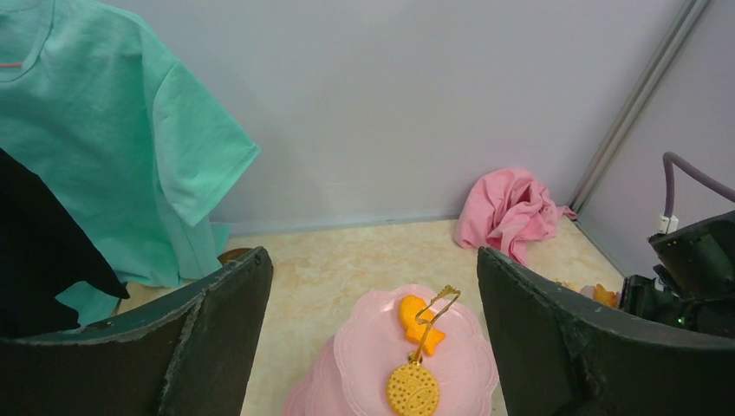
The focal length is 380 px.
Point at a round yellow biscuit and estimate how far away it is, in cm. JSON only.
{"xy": [412, 381], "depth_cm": 33.2}
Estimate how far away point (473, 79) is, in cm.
67.9
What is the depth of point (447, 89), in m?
0.68
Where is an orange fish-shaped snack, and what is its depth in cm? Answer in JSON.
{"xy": [412, 305], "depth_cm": 38.4}
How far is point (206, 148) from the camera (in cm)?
41.9
